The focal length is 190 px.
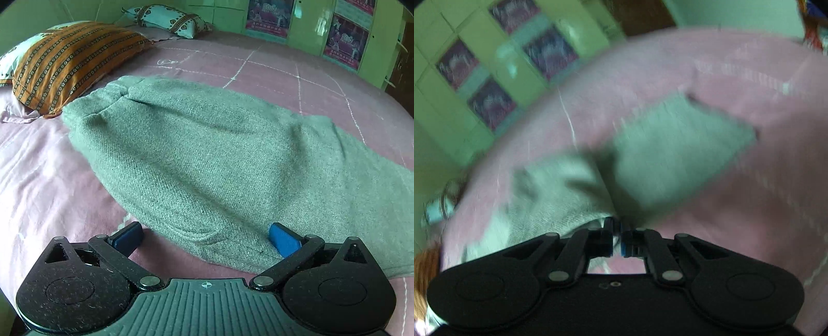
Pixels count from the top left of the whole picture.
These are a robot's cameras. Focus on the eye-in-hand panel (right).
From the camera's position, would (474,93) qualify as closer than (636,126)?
No

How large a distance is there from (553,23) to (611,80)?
153.1 centimetres

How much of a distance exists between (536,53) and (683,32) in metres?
1.505

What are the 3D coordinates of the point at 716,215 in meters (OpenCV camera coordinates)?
(0.076, 0.030, 0.133)

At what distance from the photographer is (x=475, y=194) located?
2.036 ft

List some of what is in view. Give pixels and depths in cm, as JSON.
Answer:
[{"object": "pants", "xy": [673, 154], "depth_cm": 19.6}]

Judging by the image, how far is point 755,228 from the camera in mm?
108

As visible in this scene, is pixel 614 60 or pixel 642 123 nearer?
pixel 642 123

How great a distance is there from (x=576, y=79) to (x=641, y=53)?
403mm

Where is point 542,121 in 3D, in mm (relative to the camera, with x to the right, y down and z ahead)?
(-264, -194, 629)

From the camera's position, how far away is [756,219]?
0.112m

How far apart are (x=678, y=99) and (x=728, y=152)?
12.9cm

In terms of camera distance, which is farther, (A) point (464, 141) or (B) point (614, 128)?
(A) point (464, 141)

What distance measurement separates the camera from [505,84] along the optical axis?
4.809 ft

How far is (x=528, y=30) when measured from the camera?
1.263 metres

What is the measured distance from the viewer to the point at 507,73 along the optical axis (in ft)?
4.648

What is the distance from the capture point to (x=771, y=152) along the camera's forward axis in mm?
133

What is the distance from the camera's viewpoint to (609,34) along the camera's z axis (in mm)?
1758
